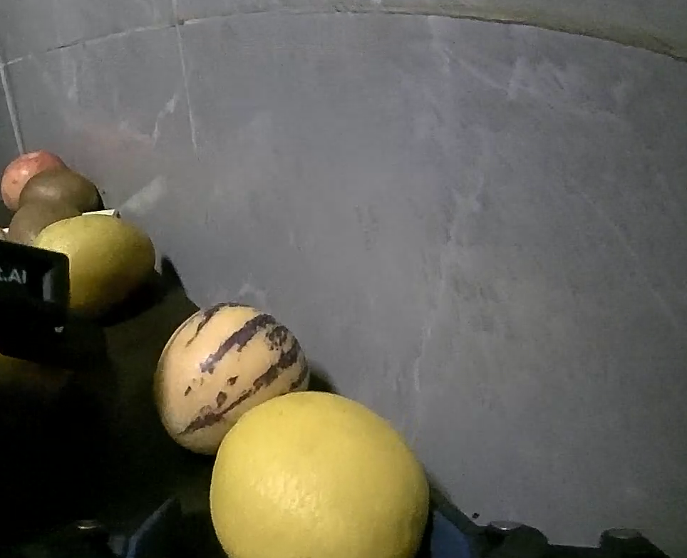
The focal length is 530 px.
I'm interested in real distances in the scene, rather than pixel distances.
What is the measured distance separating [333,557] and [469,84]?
0.110 meters

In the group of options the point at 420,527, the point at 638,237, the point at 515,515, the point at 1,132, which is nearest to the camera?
the point at 638,237

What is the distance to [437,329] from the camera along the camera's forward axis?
0.149m

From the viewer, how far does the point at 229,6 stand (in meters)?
0.168

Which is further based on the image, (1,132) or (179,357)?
(1,132)

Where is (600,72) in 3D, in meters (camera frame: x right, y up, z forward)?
(0.049, 0.041, 0.088)

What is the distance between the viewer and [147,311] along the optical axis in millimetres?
271

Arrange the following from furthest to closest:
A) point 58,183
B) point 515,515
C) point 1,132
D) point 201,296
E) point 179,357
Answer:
point 1,132
point 58,183
point 201,296
point 179,357
point 515,515

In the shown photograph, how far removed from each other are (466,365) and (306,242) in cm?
7.2

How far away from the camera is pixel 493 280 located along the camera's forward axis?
0.417 feet

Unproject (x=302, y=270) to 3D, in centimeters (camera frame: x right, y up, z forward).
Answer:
(-1.5, 0.3, 19.4)

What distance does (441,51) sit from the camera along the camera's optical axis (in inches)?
4.52

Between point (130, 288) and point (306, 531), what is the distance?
7.63 inches

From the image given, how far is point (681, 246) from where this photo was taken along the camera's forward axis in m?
0.086

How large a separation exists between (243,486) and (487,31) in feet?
0.376

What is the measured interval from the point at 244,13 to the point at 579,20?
11.6 centimetres

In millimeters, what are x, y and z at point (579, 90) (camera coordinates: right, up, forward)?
(46, 38, 93)

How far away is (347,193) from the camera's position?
0.523ft

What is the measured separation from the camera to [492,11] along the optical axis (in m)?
0.100

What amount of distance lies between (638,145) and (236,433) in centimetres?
10.9

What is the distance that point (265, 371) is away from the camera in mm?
162

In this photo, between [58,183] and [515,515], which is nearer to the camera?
[515,515]

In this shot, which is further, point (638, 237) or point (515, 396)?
point (515, 396)
